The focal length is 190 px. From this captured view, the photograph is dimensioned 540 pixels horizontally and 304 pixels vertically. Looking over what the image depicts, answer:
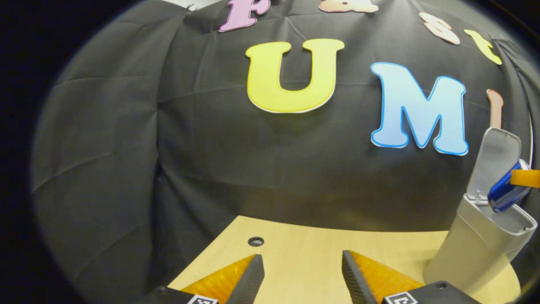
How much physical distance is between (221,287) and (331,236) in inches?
23.61

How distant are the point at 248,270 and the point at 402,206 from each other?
1.923 ft

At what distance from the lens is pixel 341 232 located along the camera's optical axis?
577mm

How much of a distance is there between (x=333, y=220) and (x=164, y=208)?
33.68 inches

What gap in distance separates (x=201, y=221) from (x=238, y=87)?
2.322 ft

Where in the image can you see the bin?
[474, 248]

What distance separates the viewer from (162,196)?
32.57 inches

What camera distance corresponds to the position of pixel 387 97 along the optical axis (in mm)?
447

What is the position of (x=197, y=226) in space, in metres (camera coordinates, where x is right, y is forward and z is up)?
(-0.392, 0.822, -0.414)

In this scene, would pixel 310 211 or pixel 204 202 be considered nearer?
pixel 310 211

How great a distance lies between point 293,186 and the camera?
0.612 m

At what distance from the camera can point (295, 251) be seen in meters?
0.500

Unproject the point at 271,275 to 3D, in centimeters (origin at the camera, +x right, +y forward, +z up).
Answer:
(-1.3, 40.1, -38.7)

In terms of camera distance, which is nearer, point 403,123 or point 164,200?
point 403,123

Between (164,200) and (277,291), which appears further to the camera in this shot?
(164,200)

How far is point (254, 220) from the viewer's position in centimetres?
70.6

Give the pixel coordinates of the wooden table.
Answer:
(301, 239)

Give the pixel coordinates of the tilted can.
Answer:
[506, 190]

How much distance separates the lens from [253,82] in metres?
0.609

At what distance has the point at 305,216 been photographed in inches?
24.22
